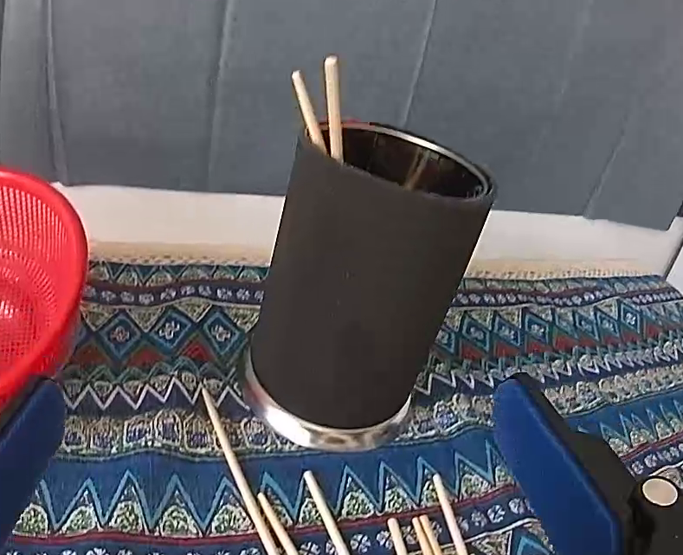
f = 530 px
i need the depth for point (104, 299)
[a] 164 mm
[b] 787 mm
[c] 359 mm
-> [c]
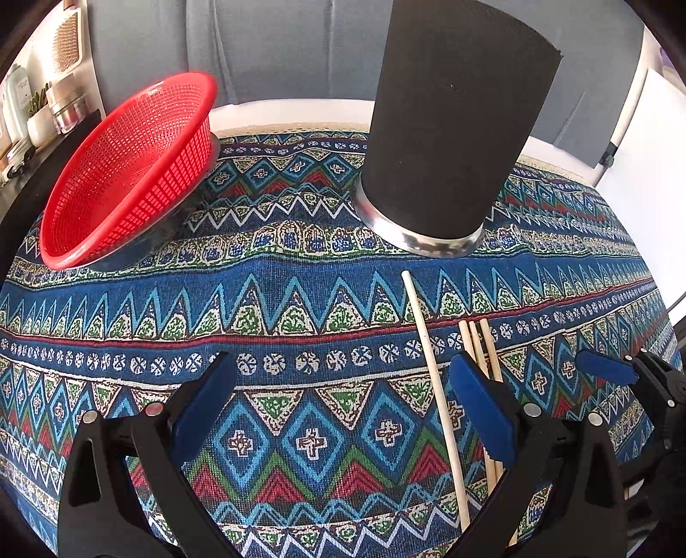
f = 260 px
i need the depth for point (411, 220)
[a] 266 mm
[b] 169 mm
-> [b]
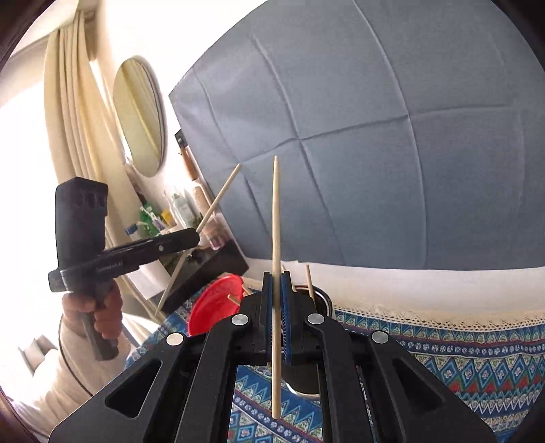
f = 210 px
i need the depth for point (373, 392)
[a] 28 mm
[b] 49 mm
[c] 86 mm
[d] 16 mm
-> [b]
